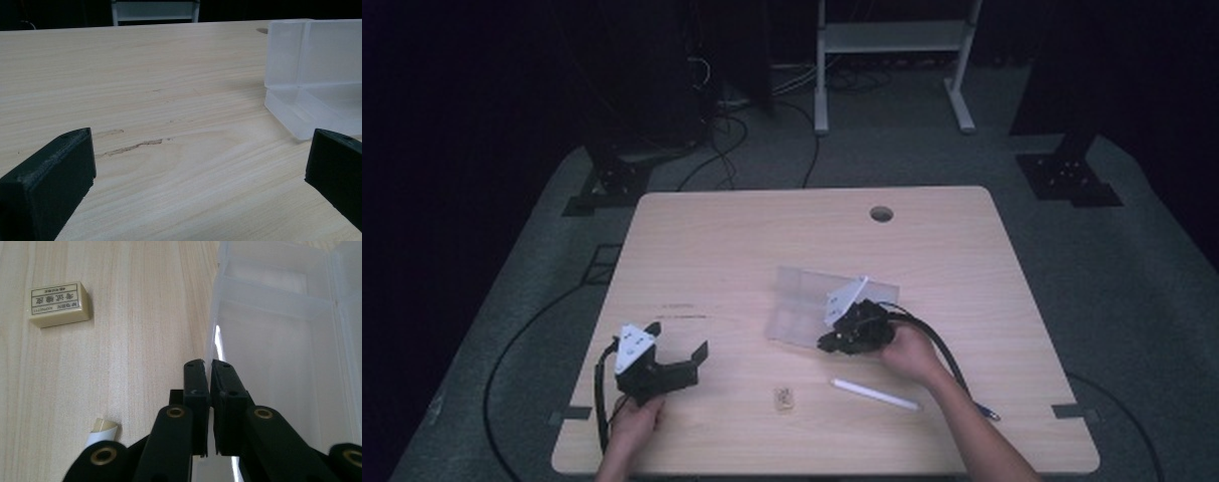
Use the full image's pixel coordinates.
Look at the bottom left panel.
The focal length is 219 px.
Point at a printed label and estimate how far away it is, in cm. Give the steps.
Location: (59, 304)
Edge pixels: (31, 302), (78, 295)
Size in the image = sqrt((78 - 31)**2 + (302 - 295)**2) = 48 px
Real size ~ 2.8 cm
Depth = focal length * real size / size in the image = 219 * 2.8 / 48 = 12.8 cm
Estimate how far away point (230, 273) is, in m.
0.157
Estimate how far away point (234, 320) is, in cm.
14.1
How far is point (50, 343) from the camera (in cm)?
13.5
